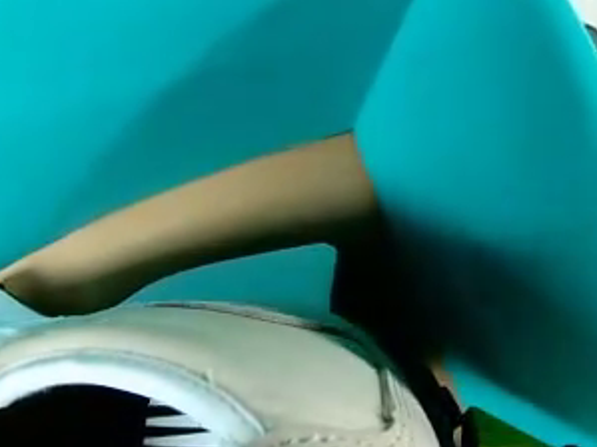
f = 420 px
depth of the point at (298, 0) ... 9.1 cm
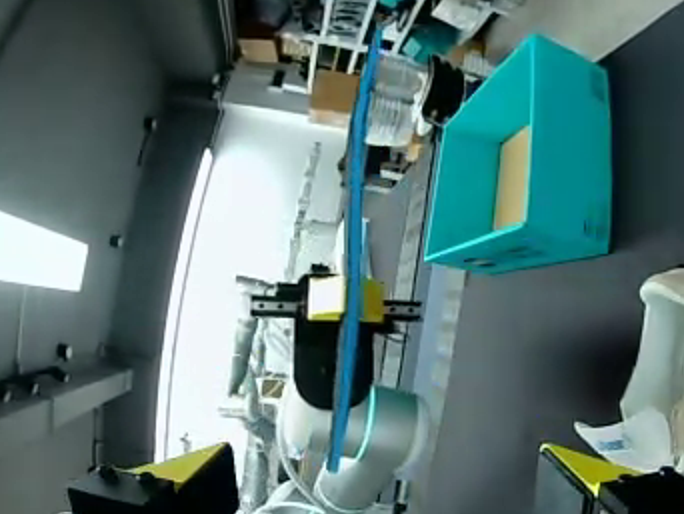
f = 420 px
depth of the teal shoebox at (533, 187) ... 45.3 cm
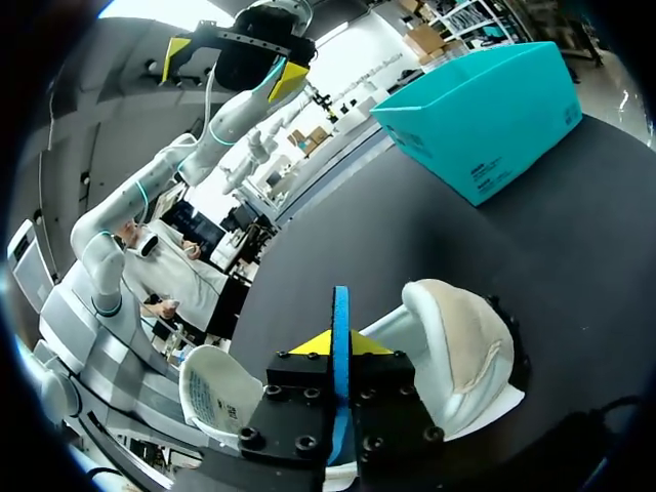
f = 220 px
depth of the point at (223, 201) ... 482.9 cm
